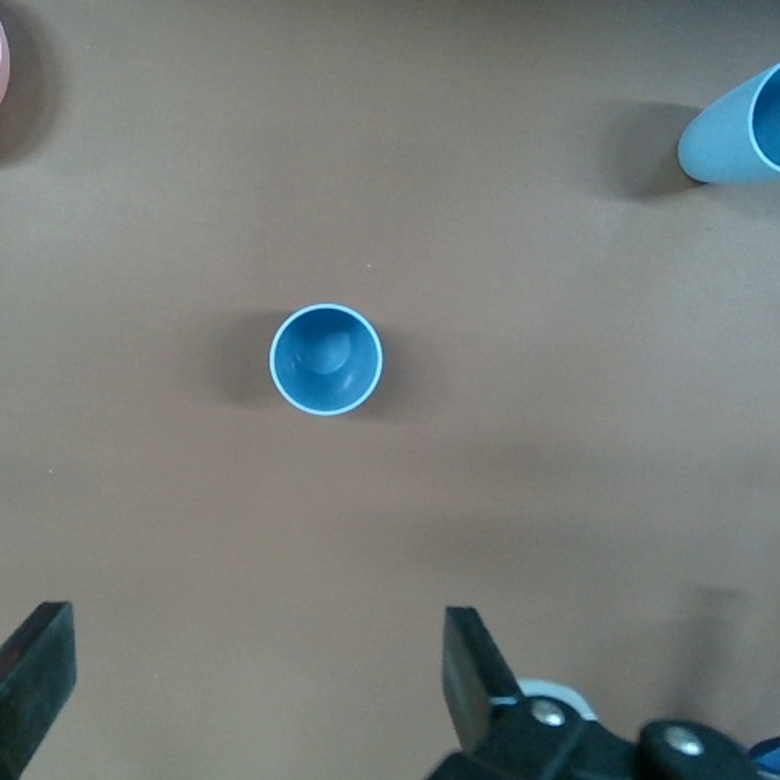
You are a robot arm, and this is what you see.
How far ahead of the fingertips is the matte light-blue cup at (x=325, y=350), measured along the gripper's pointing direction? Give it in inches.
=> Roughly 15.3 in ahead of the tips.
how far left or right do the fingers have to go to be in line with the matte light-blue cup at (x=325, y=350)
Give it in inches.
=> Probably 1.2 in to the right.
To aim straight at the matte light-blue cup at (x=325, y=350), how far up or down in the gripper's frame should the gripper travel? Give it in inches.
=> A correction of 2.0 in up.
